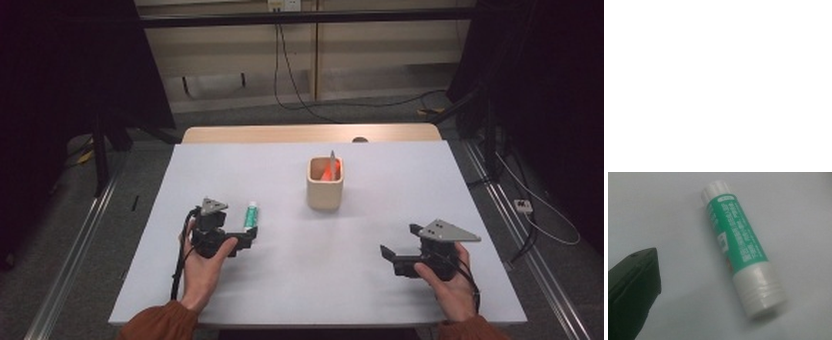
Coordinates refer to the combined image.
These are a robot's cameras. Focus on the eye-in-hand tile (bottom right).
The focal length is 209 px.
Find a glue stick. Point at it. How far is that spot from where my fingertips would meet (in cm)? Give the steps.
Where the fingertips would meet: pixel (746, 258), depth ≈ 11.4 cm
Glue stick: pixel (743, 246), depth ≈ 12.9 cm
Ahead = object depth - fingertip depth = 12.9 - 11.4 = 1.5 cm
Right of the fingertips ≈ -0.1 cm
Down from the fingertips ≈ -0.6 cm
Straight-line distance = √(ahead² + right² + down²) = √(1.5² + (-0.1)² + (-0.6)²) = 1.6 cm
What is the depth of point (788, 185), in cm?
19.8
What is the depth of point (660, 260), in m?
0.14
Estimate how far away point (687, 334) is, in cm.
12.2
